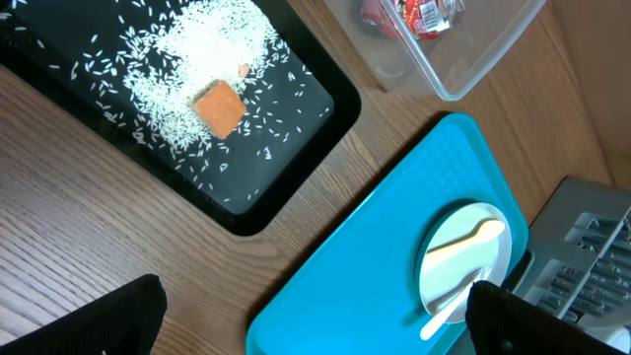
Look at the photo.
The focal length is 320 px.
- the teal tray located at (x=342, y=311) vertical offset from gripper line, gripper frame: Down by 26 centimetres
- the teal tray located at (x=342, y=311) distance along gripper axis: 22 centimetres
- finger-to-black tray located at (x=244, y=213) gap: 25 centimetres
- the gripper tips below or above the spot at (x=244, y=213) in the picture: Below
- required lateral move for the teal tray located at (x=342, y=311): Right
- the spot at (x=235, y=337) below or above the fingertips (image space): Below
